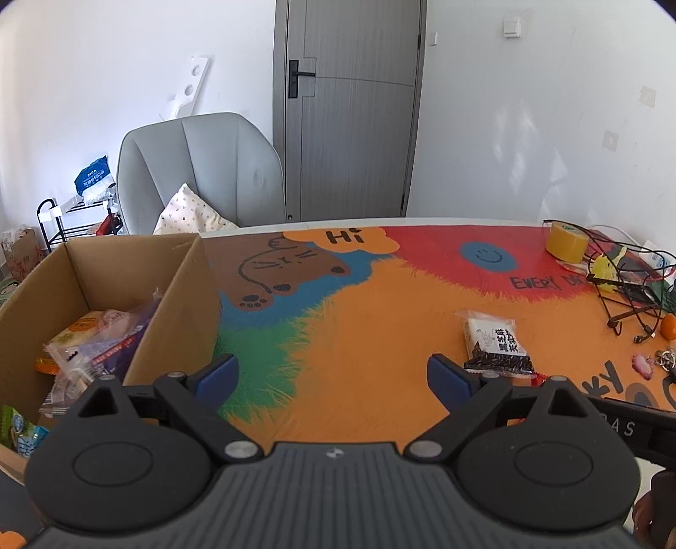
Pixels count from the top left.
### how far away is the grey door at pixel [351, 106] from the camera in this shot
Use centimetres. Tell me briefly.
Estimated at 161.7 cm.

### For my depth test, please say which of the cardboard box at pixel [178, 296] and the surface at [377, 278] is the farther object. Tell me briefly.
The surface at [377, 278] is deeper.

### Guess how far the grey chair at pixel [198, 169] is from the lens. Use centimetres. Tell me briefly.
It's roughly 77.0 cm from the lens.

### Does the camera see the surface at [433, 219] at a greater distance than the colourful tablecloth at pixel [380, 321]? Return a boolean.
true

